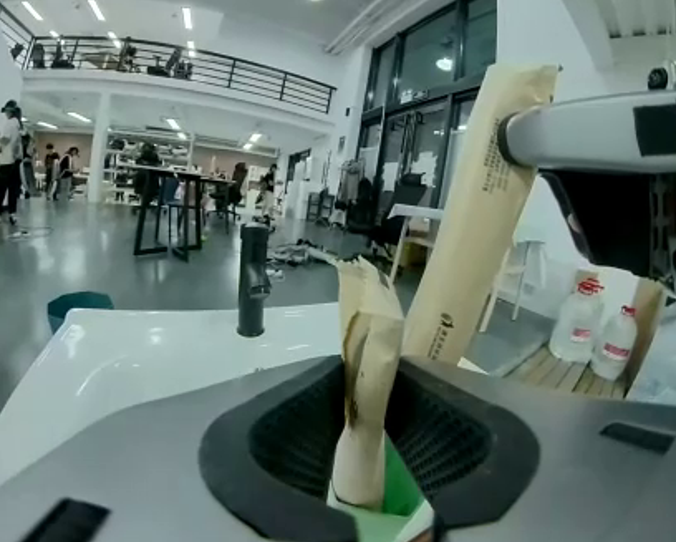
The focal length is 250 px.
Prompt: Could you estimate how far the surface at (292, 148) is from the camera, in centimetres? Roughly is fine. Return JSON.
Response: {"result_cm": 673}

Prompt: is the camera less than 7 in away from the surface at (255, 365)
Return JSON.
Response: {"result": false}

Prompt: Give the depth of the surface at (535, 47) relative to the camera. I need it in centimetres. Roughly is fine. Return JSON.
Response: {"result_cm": 164}

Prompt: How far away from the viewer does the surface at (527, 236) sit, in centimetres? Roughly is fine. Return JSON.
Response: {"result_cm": 142}

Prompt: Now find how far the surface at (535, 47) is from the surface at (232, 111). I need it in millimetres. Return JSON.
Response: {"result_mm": 5763}

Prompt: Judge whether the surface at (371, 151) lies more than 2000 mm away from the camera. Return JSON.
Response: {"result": true}

